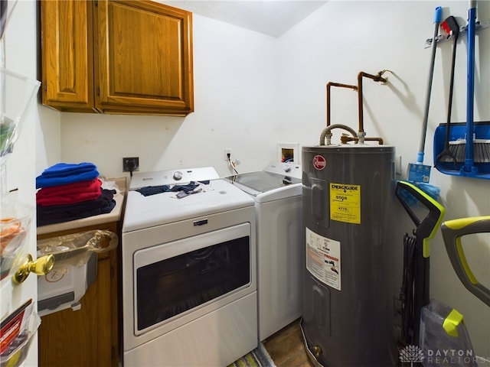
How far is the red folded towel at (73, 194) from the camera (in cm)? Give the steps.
Edges: (36, 200), (101, 187)
Actual span ≈ 29.3 cm
Span in the image = √((101 − 36)² + (200 − 187)²) = 66 px
Focal length ≈ 230 px
Distance = focal length × actual span / span in the image = 230 × 29.3 / 66 = 102.1 cm
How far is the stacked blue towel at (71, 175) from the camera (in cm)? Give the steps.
Edges: (35, 178), (97, 168)
Actual span ≈ 27.4 cm
Span in the image = √((97 − 35)² + (178 − 168)²) = 63 px
Distance = focal length × actual span / span in the image = 230 × 27.4 / 63 = 100.0 cm
